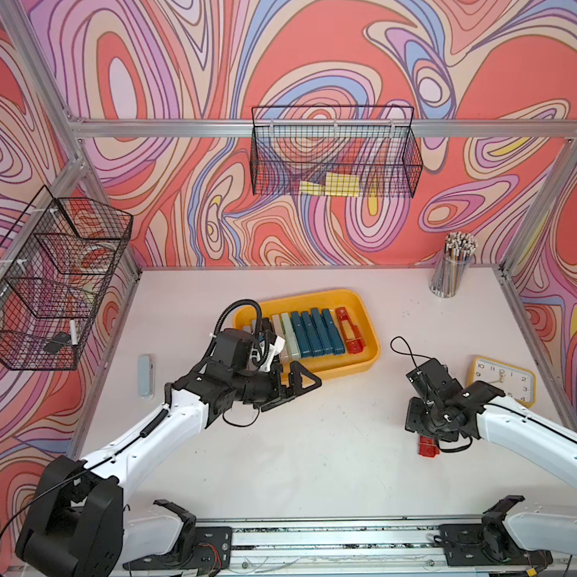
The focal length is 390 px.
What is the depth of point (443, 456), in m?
0.84
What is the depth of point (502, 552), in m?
0.66
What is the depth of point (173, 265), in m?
1.26
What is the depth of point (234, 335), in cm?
66.8
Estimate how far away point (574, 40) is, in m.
0.80
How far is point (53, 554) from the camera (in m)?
0.42
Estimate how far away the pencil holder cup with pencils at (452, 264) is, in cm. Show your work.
Endpoints: (440, 296), (464, 232)
Real size: about 19.9 cm
Apparent size = sqrt((464 - 440)^2 + (296 - 232)^2) = 68 px
Depth = focal length * real size / apparent size = 390 * 19.9 / 68 = 114.1 cm
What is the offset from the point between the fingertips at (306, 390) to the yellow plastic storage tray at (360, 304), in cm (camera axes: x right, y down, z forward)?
14.7, -17.5, 25.5
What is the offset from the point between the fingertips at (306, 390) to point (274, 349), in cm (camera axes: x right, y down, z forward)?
-6.5, -8.5, -2.1
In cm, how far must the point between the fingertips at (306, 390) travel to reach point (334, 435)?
16.6
